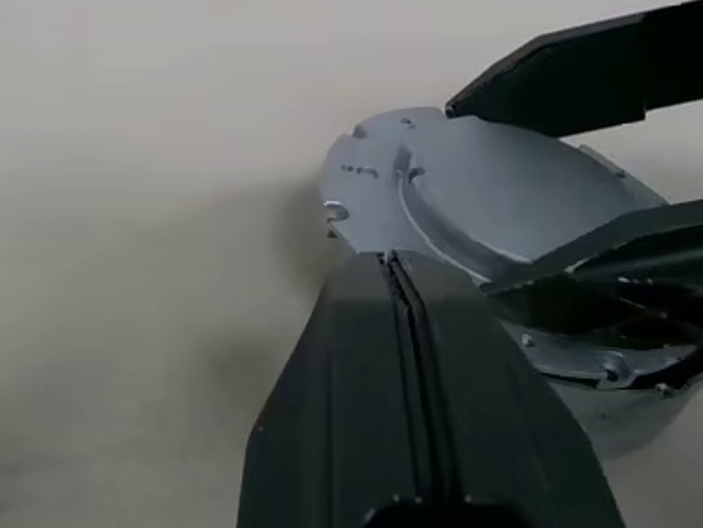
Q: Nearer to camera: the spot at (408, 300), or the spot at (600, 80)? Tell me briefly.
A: That's the spot at (408, 300).
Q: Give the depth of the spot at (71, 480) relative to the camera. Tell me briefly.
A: Estimated at 12.0 centimetres.
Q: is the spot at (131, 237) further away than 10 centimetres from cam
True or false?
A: True.
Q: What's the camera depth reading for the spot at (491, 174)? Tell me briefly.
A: Looks like 16.0 centimetres.
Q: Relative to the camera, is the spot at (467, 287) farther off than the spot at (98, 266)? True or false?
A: False.
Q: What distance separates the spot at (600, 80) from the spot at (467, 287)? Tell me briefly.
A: Roughly 11.1 centimetres.
